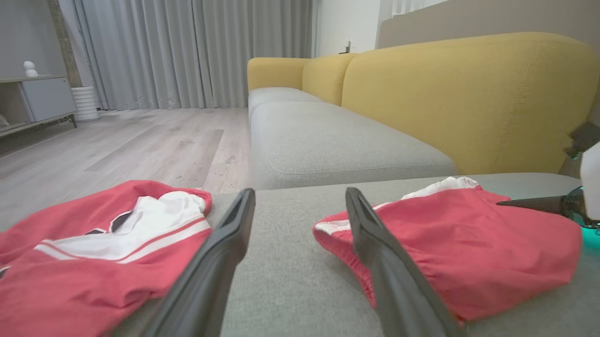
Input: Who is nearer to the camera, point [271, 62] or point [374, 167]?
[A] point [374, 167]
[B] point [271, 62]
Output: [A]
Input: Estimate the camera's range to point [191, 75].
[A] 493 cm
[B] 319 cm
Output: [B]
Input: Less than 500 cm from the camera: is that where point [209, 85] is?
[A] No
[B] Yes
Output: [B]
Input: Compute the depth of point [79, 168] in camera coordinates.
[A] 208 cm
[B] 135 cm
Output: [B]
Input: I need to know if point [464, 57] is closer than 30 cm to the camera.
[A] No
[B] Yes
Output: [A]
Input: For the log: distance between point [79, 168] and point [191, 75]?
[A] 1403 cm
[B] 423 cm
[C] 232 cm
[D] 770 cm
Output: [C]
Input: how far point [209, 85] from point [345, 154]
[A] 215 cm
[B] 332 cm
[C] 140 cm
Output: [B]
